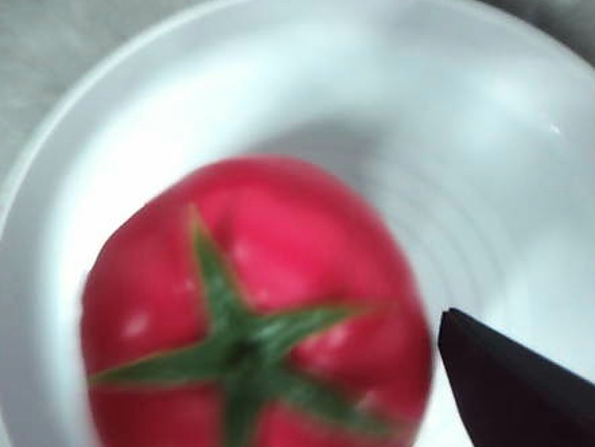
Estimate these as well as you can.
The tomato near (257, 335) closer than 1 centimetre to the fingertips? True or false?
False.
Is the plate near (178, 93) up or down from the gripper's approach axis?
up
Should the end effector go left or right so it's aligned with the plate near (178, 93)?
left
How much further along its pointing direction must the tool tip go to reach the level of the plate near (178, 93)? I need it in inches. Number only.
2.3
